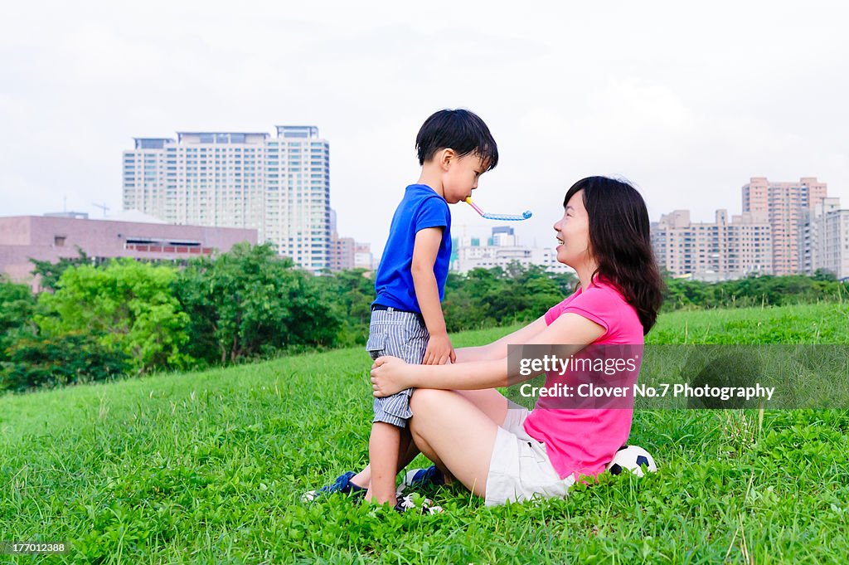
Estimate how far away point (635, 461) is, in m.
2.197
